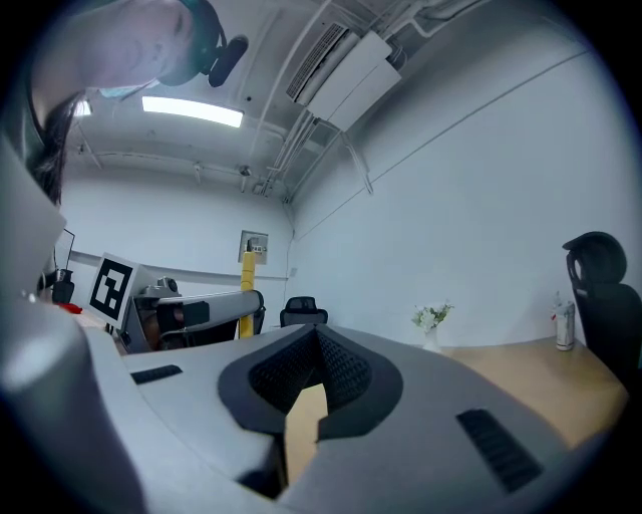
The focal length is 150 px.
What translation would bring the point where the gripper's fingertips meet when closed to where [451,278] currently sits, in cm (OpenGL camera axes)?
(80.3, -10.6, -61.1)

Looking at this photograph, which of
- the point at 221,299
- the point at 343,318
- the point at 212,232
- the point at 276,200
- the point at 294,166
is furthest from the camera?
the point at 276,200

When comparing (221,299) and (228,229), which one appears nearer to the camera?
(221,299)

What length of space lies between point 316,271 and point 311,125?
1.93m

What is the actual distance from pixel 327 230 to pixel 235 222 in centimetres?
164.1

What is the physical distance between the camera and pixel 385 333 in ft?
3.42

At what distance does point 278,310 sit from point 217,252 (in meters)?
1.36

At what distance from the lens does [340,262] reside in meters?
1.62

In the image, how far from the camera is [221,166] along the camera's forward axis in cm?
217.0

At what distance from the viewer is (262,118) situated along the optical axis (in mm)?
1336

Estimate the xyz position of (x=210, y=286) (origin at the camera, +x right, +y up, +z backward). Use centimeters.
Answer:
(-165.3, -53.6, -201.2)

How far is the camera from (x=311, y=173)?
2.34m

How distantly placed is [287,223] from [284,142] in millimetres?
1452

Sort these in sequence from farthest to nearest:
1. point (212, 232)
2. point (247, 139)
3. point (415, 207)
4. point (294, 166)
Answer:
point (294, 166) > point (212, 232) > point (247, 139) > point (415, 207)

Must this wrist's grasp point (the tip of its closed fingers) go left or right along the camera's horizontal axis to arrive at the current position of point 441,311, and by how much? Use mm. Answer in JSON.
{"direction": "right", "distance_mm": 493}

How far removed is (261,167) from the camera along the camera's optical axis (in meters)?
2.44

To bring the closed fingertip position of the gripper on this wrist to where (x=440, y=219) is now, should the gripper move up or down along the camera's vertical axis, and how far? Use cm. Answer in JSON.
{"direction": "up", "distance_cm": 26.2}

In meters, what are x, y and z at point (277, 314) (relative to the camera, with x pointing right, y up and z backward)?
(-0.665, -1.037, -2.341)

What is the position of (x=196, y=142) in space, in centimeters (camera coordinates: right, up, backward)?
(-191.4, 173.0, -167.4)

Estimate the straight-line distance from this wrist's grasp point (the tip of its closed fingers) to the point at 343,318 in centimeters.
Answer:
152.6

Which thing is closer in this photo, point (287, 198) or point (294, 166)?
point (294, 166)

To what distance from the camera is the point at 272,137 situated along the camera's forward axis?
6.337 feet

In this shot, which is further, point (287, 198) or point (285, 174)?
point (287, 198)

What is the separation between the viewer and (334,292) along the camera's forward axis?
5.399 feet

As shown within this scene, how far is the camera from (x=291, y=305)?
1.55 meters

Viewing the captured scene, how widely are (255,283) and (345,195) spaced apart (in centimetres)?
188.5

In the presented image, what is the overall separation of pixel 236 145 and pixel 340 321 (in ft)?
9.46
